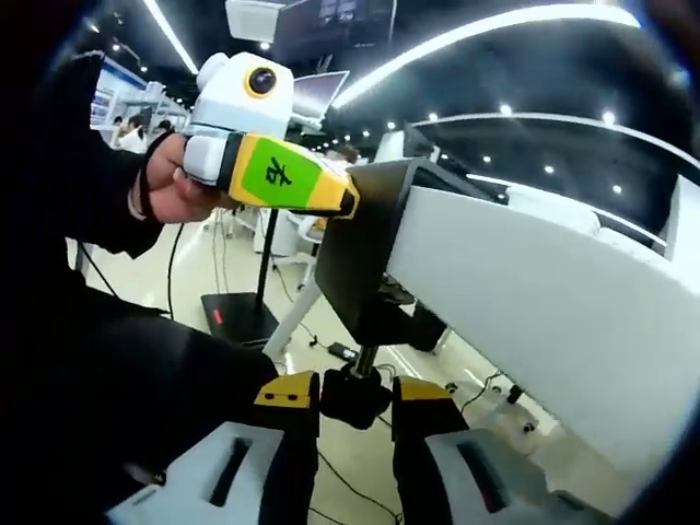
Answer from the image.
> Say how far the point at (403, 371) is from the point at (296, 362). Give it in cm.
Approx. 55.7 centimetres.
> Between the point at (347, 280) and the point at (296, 362), which is further from where the shot was taken?
The point at (296, 362).
> Measured from the camera, is the point at (440, 246) farther than the point at (403, 371)? (yes/no)
No.
> Can you tell how far the point at (290, 289) is from the camera in cm?
Approx. 155.8 centimetres.
> Looking at this photo, what's the depth of the point at (238, 116) in cm?
Approx. 10.9 centimetres.
